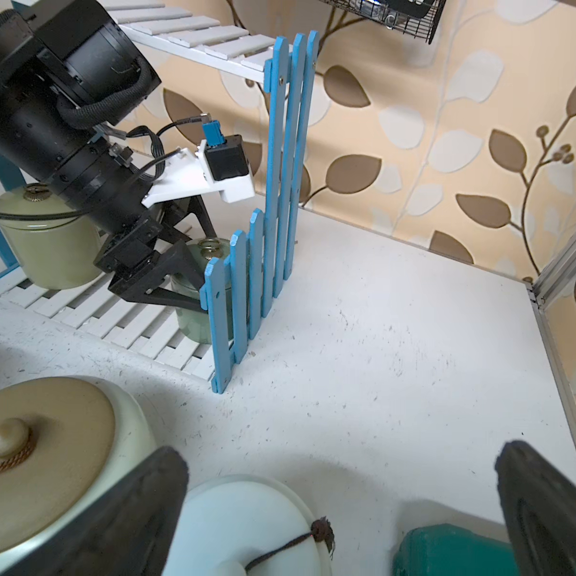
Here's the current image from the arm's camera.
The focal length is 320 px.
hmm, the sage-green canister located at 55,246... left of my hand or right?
left
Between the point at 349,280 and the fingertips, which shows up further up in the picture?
the point at 349,280
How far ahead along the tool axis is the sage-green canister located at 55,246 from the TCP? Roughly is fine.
about 26 cm
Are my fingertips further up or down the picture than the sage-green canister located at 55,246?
down
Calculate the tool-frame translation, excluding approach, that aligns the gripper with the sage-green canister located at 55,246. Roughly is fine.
30 cm to the left, 4 cm down
